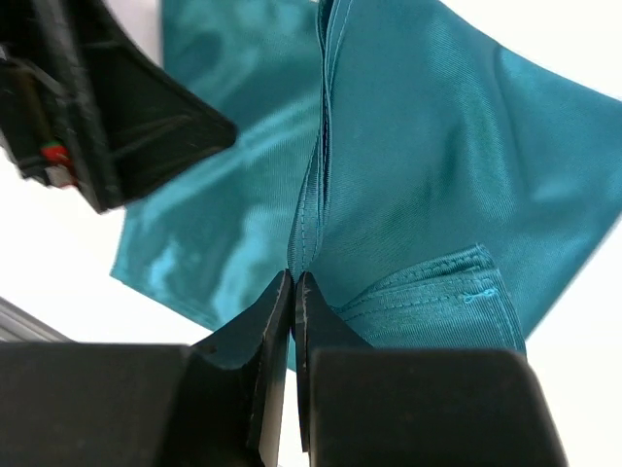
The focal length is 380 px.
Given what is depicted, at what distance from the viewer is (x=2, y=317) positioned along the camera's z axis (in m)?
0.364

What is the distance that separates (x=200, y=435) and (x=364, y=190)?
0.208 metres

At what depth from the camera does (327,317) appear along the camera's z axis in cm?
9.6

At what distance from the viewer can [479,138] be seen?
0.704 ft

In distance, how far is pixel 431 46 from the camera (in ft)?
0.684

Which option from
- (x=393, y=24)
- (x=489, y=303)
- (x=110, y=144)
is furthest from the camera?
(x=489, y=303)

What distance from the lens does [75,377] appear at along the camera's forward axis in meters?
0.031

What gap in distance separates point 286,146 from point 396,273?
10.8 cm

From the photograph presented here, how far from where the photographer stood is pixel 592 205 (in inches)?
8.29

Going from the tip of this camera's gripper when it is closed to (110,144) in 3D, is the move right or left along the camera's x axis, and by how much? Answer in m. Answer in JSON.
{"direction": "left", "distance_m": 0.076}

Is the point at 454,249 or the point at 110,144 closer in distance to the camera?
the point at 110,144

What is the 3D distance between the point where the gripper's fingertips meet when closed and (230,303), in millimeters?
153

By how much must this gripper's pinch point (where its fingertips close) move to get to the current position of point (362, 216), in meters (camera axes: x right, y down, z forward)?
(0.038, -0.031, 0.089)

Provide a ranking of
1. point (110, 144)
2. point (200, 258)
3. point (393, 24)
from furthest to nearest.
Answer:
1. point (200, 258)
2. point (393, 24)
3. point (110, 144)

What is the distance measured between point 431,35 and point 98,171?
0.182 metres

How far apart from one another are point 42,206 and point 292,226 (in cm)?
22.0

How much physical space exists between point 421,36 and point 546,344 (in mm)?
201

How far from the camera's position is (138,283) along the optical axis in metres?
0.308

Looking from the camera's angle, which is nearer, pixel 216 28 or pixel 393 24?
pixel 393 24

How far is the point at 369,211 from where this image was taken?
23.7 cm

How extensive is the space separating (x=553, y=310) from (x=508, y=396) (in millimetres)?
243

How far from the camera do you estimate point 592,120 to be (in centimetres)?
20.1

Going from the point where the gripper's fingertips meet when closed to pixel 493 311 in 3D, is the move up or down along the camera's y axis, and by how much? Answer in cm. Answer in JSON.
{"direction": "down", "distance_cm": 2.8}

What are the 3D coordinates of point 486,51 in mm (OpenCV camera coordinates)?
(95, -102, 204)

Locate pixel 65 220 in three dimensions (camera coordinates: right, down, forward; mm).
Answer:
(-203, -16, 311)

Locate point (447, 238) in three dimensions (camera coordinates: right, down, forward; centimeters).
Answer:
(8.4, 0.0, 23.5)

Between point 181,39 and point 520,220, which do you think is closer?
point 520,220
